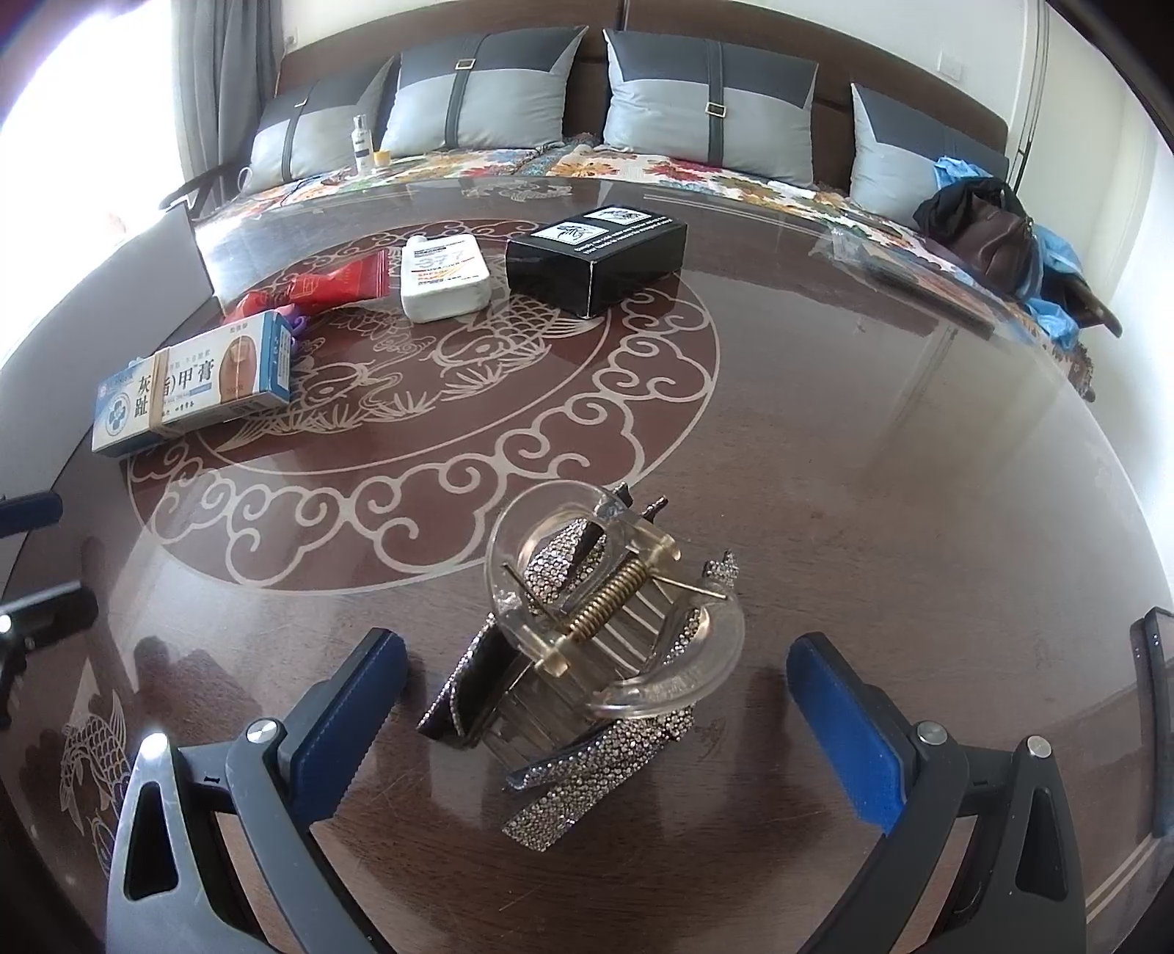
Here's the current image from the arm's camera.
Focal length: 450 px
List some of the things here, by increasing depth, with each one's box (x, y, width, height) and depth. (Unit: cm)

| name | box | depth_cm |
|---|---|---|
| rhinestone hair claw clip | [420, 480, 324, 371] | 8.0 |
| black box | [506, 205, 181, 112] | 19.3 |
| red tube | [225, 248, 165, 73] | 21.2 |
| white plastic bottle | [401, 234, 91, 89] | 21.2 |

